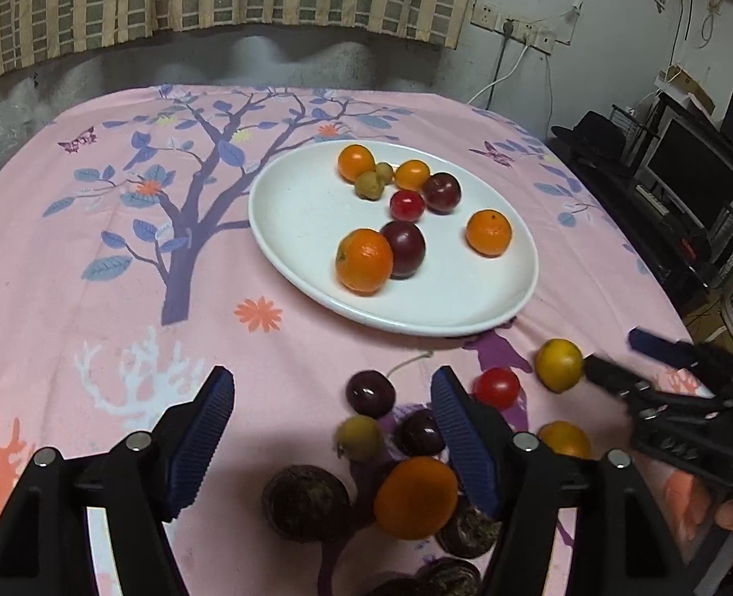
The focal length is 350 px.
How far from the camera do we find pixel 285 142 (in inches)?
15.01

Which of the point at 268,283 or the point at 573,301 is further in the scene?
the point at 573,301

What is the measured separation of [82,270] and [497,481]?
305 mm

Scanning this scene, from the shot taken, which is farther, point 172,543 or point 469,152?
point 469,152

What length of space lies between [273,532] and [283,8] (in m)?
0.955

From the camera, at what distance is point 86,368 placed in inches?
6.69

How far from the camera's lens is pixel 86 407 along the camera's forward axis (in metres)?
0.155

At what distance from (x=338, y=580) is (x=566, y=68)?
1447mm

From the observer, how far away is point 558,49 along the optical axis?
85.0cm

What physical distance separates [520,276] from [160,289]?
291 mm

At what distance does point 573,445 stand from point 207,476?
0.217 metres

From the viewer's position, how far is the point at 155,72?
0.696m

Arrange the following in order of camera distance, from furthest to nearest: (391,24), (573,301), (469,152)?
(391,24), (469,152), (573,301)

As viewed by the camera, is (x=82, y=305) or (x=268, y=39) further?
(x=268, y=39)

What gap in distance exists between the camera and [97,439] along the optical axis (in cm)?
14.6

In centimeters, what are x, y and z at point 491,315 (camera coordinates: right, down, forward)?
(9.4, 1.3, 24.8)

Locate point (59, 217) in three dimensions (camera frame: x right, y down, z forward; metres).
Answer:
(-0.301, -0.077, 0.237)

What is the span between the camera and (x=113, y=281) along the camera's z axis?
0.713ft

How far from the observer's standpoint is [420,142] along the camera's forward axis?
458 mm

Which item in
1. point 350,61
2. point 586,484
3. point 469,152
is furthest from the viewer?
point 350,61

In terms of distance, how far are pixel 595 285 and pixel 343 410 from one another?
0.308 meters

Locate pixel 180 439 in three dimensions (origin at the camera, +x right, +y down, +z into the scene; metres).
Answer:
(-0.046, 0.037, 0.074)

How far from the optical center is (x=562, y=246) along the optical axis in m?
0.362
